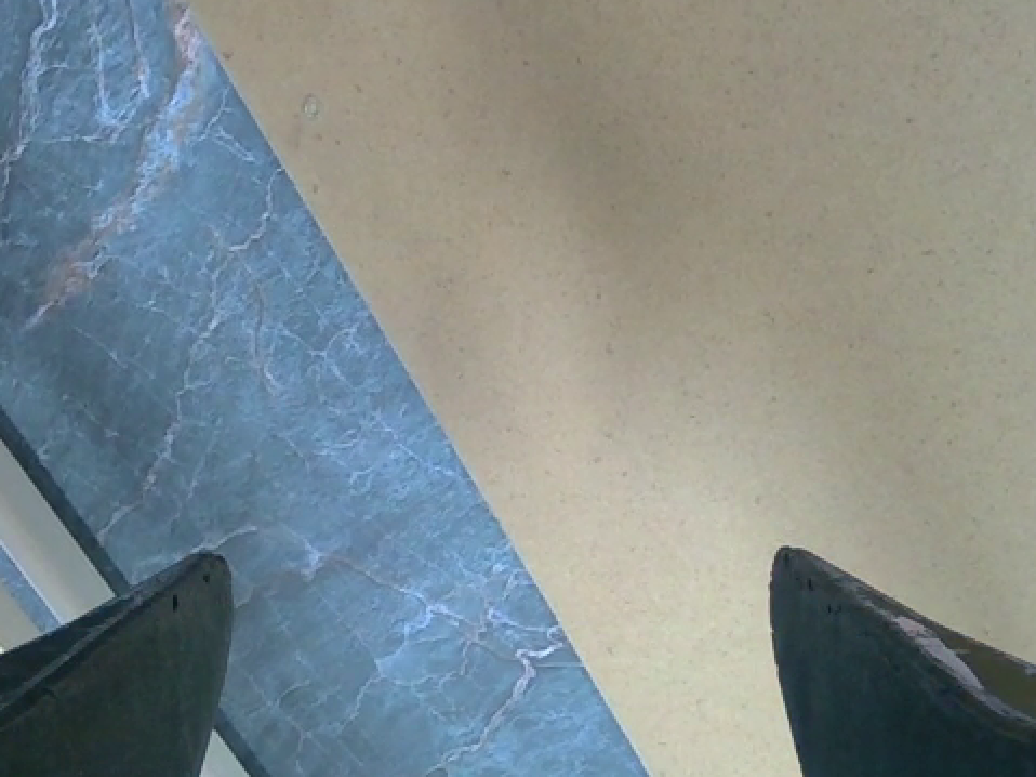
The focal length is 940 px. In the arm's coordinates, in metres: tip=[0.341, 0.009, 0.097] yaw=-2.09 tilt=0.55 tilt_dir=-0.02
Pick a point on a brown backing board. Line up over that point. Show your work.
Brown backing board: at (920, 252)
Going straight down, the gripper lands at: (596, 394)
Error right in the picture ≈ 0.066 m
Error up in the picture ≈ 0.037 m
Picture right, in the arm's axes = (cos(yaw), sin(yaw)) = (cos(-2.09), sin(-2.09)) = (-0.496, -0.868)
Picture up, in the arm's axes = (-sin(yaw), cos(yaw)) = (0.868, -0.496)
Move = error right × picture right + error up × picture up = 0.066 × (-0.496, -0.868) + 0.037 × (0.868, -0.496) = (-0.001, -0.076) m
Goal = tip + move = (0.341, 0.009) + (-0.001, -0.076) = (0.340, -0.067) m
Length of the move = √((-0.001)² + (-0.076)²) = 0.076 m
Lined up before the move (within 0.02 m)? 0.076 ≥ 0.02, so no
